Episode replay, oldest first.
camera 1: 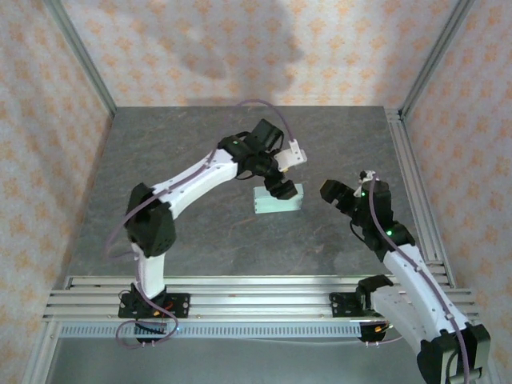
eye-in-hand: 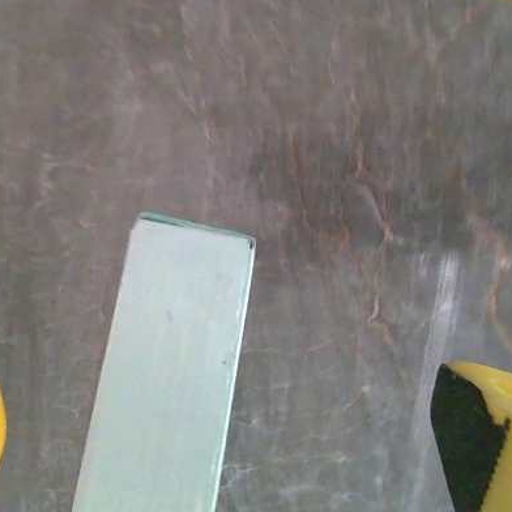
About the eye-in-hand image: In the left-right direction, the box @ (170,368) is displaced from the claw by 14 mm to the left.
